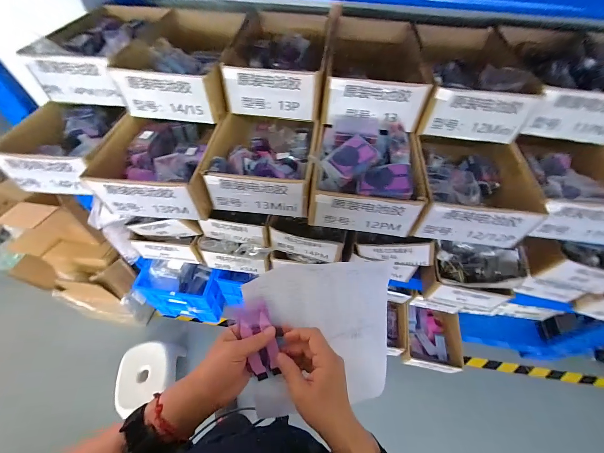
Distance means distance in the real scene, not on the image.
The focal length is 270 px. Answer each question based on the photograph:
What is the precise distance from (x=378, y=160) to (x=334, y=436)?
0.493m

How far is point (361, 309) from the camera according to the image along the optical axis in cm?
42.1

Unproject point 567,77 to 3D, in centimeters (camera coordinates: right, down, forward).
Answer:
(61.5, -34.6, 62.9)

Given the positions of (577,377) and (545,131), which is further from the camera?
(577,377)

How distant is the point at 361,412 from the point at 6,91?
1.765 meters

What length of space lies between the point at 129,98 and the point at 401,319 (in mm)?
1268

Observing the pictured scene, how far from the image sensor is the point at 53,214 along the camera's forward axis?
1124mm

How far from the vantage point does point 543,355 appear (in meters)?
1.373

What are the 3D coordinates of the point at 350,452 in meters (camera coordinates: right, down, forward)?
(0.052, 0.245, 0.295)

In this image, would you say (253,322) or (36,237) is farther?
(36,237)

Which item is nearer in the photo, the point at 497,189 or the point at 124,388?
the point at 497,189

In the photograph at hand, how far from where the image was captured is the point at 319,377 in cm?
32.2

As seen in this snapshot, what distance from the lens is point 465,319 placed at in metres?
1.617

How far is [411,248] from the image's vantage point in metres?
0.786

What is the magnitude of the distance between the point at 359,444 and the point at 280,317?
16.7cm

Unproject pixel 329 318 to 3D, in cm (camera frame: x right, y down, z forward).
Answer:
(4.1, 13.5, 39.9)

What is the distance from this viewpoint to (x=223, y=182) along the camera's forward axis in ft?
1.805

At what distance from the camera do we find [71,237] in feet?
4.008

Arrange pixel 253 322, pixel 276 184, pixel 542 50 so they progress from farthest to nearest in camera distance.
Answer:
pixel 542 50 > pixel 276 184 > pixel 253 322

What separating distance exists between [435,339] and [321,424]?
1104 mm

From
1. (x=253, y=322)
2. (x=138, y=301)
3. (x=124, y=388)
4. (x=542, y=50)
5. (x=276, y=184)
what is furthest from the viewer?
(x=138, y=301)

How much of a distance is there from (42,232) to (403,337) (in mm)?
1624

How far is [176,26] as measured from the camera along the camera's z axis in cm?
78.1
